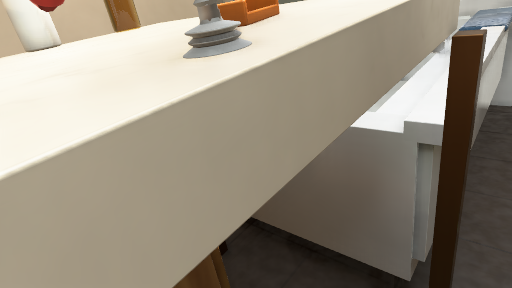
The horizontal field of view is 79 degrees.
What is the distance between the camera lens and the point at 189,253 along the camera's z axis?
0.412 feet

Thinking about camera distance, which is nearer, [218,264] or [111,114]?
[111,114]

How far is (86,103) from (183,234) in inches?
2.57

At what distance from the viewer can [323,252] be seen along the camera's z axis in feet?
3.727

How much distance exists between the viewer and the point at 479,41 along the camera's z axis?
413 millimetres

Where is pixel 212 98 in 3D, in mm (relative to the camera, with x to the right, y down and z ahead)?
(-17, -18, 122)

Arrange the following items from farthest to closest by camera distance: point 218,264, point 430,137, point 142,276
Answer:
point 430,137, point 218,264, point 142,276

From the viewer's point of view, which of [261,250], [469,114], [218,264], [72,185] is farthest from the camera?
[261,250]

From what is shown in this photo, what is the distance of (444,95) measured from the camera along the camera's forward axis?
75.8 centimetres

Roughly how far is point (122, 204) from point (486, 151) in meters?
1.844

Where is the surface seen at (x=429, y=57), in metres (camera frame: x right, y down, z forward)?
(1.090, -0.543, 1.963)

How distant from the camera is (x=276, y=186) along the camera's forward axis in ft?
0.542

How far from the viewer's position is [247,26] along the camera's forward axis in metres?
0.310

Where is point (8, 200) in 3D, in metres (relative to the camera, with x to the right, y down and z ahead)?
(-0.061, 0.014, 0.077)

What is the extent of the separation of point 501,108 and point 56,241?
240.2 cm

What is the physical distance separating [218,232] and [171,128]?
0.175ft

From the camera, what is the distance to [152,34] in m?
0.462

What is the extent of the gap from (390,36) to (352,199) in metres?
0.670

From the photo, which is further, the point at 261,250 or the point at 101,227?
the point at 261,250

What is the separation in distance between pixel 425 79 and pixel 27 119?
3.507 ft

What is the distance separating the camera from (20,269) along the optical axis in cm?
8.1

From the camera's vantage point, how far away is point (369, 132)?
0.739 meters

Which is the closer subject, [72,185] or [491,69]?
[72,185]
